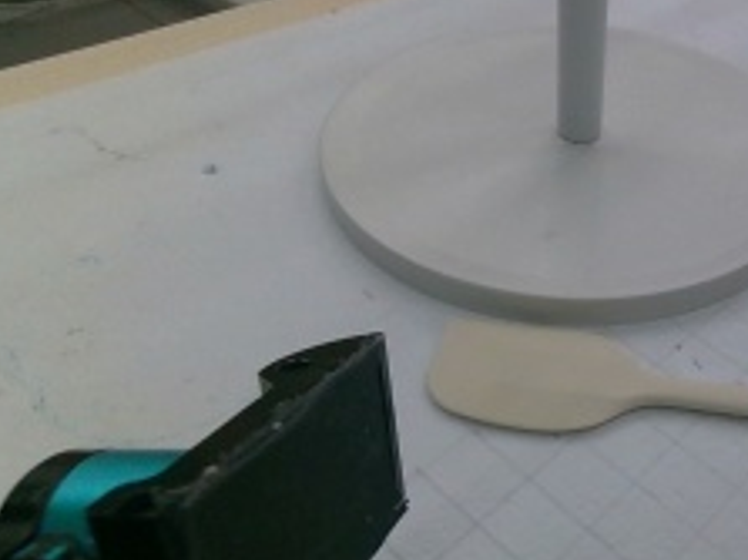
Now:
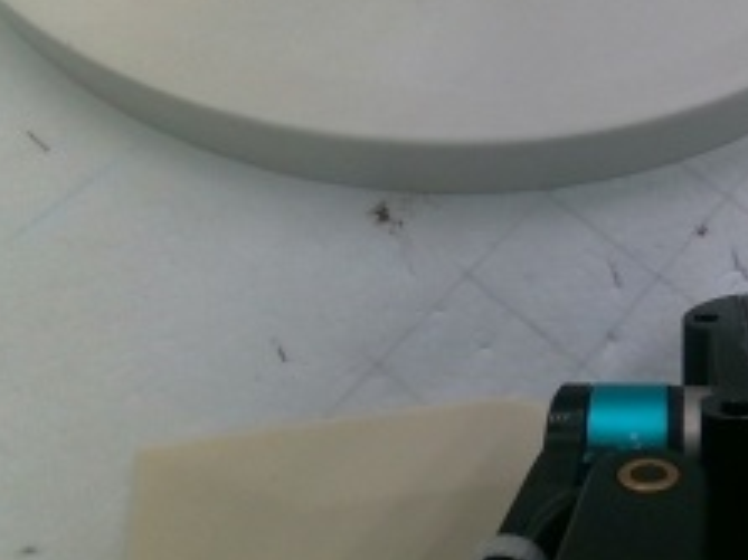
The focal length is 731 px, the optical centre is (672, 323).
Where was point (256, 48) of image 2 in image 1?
[477, 258]
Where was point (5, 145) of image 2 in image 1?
[354, 296]
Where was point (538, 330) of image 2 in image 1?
[598, 383]
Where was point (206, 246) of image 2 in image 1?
[443, 340]
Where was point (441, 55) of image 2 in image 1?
[559, 264]
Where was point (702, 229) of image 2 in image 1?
[679, 346]
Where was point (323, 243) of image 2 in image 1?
[498, 342]
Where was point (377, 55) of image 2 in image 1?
[530, 263]
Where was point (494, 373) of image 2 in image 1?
[576, 400]
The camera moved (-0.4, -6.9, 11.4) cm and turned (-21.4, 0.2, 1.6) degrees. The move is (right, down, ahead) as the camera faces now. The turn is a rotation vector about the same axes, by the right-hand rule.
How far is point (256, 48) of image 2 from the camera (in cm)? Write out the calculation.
In image 1: (477, 258)
Lens distortion: small
Without the rotation = (477, 258) rotated by (21.4, -0.2, -1.6) degrees = (446, -35)
Disparity in x = 446 - 256 = 190 px
Pixels from centre = 446 - 672 = -226 px
Depth = (focal length * move right - pixels from centre * move ahead) / disparity = (731 * (-0.4) - (-226) * 11.4) / 190 = (-292.4 - (-2576.4)) / 190 = 2284 / 190 = 12.0 cm
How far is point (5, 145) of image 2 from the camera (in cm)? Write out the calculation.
In image 1: (354, 296)
Lens distortion: small
Without the rotation = (354, 296) rotated by (21.4, -0.2, -1.6) degrees = (318, 15)
Disparity in x = 318 - 5 = 313 px
Pixels from centre = 318 - 672 = -354 px
Depth = (focal length * move right - pixels from centre * move ahead) / disparity = (731 * (-0.4) - (-354) * 11.4) / 313 = (-292.4 - (-4035.6)) / 313 = 3743.2 / 313 = 12.0 cm
